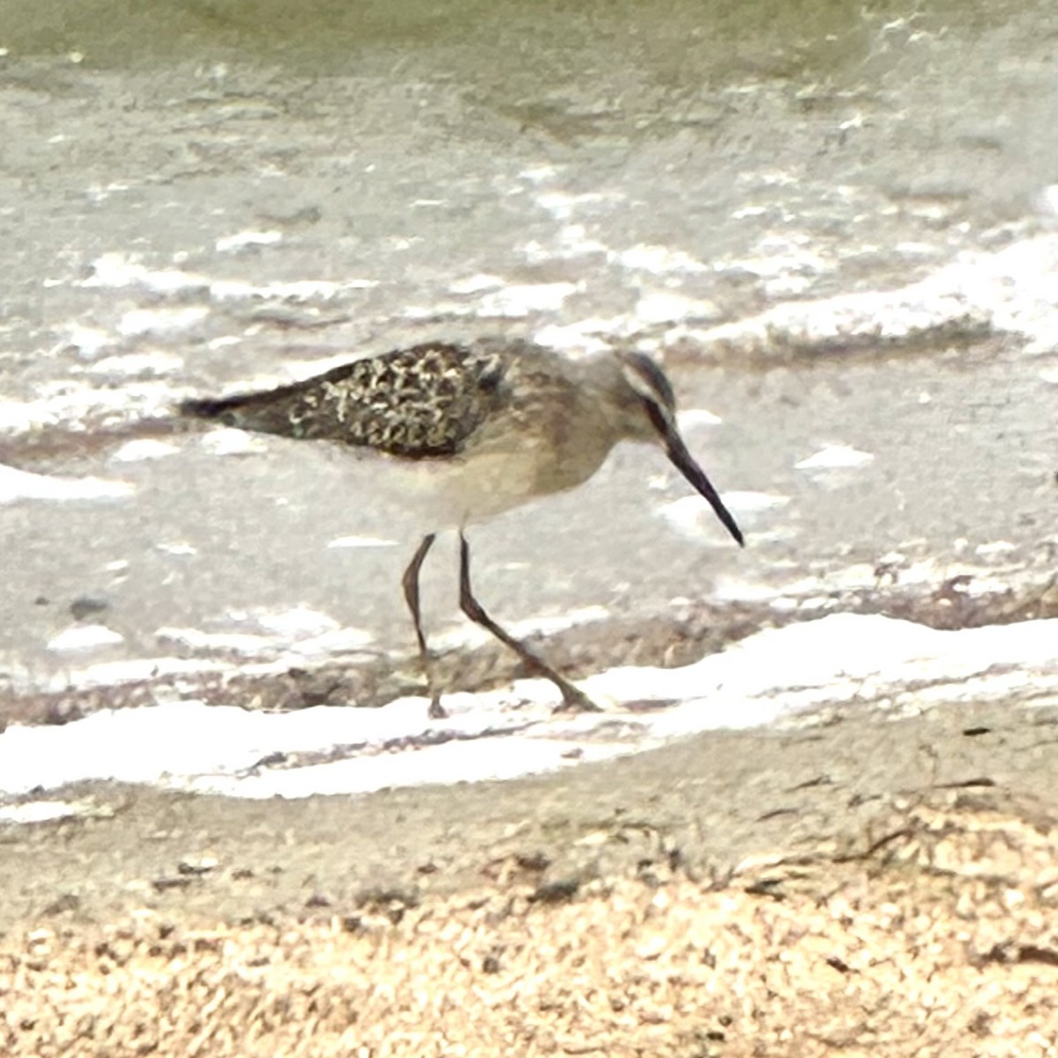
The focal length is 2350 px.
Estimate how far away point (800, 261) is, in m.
0.701
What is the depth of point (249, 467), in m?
0.709
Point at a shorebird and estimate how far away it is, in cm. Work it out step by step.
Position in the image: (476, 441)
Opposite edges: (180, 407), (696, 462)
Size in pixels = sqrt((696 - 180)**2 + (462 - 407)**2) = 519 px
True size ~ 15.5 cm
Distance = focal length * true size / size in pixels = 2350 * 15.5 / 519 = 70.2 cm
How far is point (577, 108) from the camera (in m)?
0.678
